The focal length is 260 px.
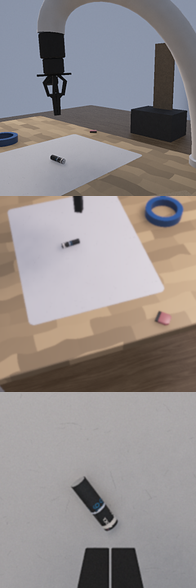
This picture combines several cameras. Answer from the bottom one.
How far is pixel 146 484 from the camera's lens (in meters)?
0.230

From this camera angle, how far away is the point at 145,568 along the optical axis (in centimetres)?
26.4

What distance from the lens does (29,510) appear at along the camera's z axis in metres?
0.238

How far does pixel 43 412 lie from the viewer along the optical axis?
205 millimetres

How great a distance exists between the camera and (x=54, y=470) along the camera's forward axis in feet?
0.735

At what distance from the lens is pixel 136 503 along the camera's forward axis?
0.237m

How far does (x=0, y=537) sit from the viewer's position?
0.248 m

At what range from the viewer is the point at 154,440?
8.46 inches

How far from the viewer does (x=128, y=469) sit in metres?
0.225
